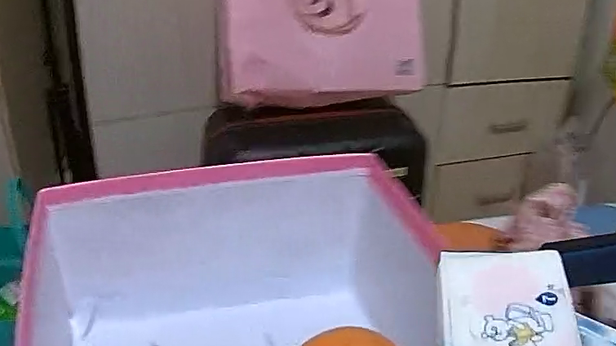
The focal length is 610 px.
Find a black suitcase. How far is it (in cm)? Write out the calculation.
Pixel: (368, 126)
Edges: (209, 117), (426, 153)
Size in pixels = √((426 − 209)² + (153 − 117)²) = 220 px
Physical size ≈ 36.7 cm
Depth = focal length × physical size ÷ size in pixels = 610 × 36.7 ÷ 220 = 101.8 cm
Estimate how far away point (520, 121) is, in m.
1.312
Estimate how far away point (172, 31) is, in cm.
94.5
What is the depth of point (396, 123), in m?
0.991
